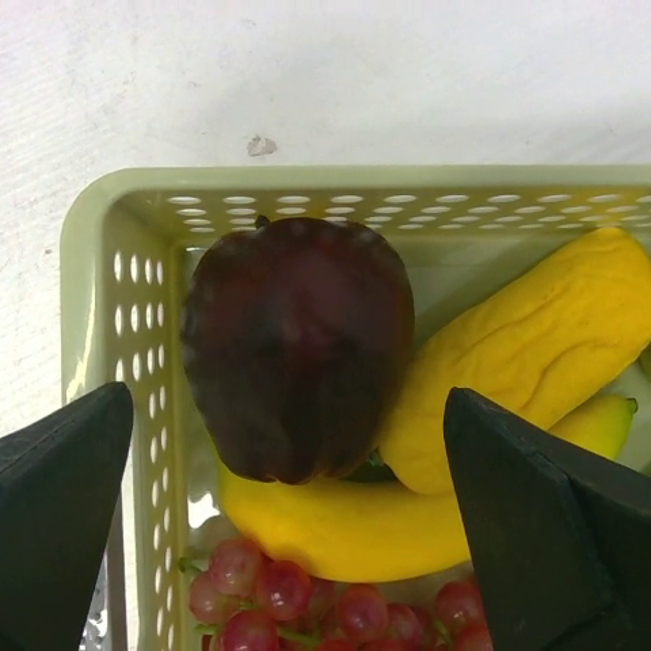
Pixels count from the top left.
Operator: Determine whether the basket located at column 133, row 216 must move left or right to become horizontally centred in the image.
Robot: right
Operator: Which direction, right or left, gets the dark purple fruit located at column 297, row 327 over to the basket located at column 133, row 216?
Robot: left
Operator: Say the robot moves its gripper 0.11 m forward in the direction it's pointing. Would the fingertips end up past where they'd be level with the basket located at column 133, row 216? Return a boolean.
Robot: True
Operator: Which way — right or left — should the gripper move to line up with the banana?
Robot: right
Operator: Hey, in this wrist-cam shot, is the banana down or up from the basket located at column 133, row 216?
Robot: down
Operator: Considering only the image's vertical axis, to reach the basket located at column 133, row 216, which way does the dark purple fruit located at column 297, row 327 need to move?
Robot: up
